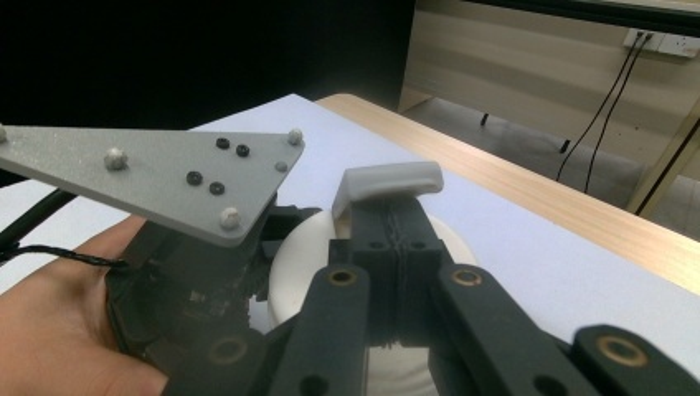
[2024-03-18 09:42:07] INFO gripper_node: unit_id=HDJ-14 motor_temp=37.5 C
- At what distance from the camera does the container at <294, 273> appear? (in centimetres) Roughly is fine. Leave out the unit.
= 12
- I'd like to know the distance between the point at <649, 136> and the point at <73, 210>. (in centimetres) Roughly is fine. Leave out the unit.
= 146
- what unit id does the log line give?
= the unit id in the log is HDJ-14.
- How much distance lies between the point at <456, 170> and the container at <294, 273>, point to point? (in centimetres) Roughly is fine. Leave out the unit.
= 34
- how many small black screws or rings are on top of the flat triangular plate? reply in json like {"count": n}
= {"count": 4}
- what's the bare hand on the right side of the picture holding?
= the hand's on the left, holding a black device
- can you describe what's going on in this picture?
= a black gripper is holding a pale, smooth curved piece above a round white object on a table with a white surface. on the left, a hand holds a dark device near a grey triangular plate with small round balls on it. behind the table there's a wooden panel and some black cables plugged into the wall.
